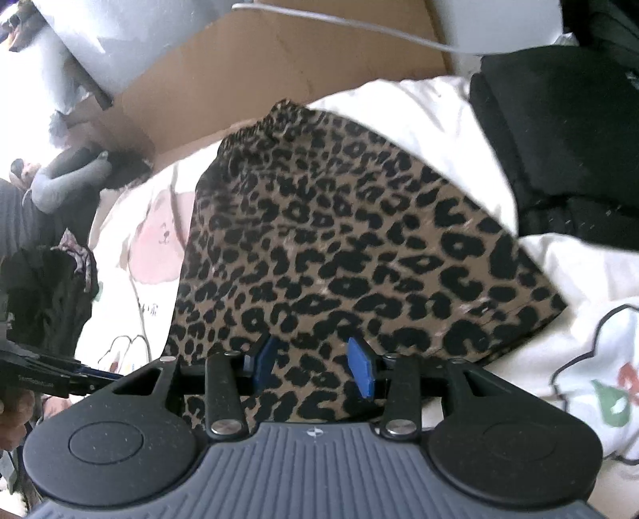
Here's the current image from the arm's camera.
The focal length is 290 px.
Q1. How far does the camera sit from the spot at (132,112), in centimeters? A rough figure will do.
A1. Approx. 55cm.

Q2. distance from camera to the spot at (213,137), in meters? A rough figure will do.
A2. Approx. 0.56m.

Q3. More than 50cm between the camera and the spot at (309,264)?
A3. No.

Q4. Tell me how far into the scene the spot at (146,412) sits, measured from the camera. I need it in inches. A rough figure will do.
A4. Approx. 2in.

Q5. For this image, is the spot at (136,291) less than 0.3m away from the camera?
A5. No.

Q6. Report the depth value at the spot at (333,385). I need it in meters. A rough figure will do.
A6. Approx. 0.18m.

